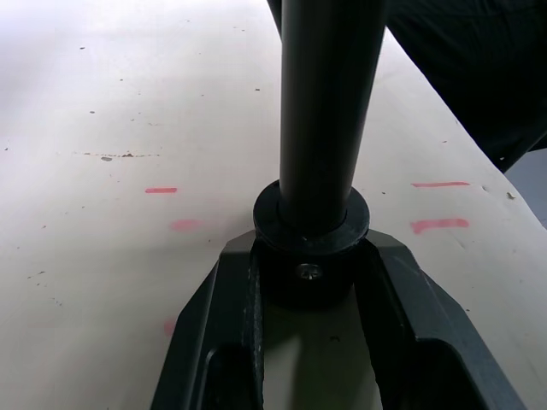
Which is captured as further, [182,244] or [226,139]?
[226,139]

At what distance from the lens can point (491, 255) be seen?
108 mm

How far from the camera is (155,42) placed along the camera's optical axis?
0.219 metres

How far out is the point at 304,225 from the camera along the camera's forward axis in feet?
0.251

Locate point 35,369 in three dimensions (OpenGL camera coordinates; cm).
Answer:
(-5.9, -4.0, -8.2)

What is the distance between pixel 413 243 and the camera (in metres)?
0.111

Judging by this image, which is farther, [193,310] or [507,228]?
[507,228]

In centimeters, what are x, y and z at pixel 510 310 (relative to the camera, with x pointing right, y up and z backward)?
(6.8, -3.0, -9.5)

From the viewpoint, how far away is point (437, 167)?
13.9 cm

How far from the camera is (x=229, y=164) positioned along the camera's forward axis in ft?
0.450

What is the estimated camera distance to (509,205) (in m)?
0.123

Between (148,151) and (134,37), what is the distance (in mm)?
129

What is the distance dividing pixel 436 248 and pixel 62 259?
0.120m

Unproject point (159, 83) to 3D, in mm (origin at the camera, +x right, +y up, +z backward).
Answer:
(-63, 67, -183)

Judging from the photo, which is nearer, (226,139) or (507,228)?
(507,228)

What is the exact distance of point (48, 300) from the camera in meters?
0.095

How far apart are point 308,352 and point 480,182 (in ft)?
0.326

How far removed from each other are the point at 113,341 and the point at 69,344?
1.1 centimetres

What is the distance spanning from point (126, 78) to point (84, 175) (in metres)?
0.081

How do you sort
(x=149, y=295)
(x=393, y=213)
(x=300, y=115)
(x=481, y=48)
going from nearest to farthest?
(x=300, y=115) → (x=149, y=295) → (x=393, y=213) → (x=481, y=48)

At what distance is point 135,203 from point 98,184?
2.0cm

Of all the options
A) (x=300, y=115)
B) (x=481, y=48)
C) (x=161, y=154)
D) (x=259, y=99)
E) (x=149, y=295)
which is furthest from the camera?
(x=481, y=48)

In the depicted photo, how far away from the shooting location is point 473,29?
0.591 m
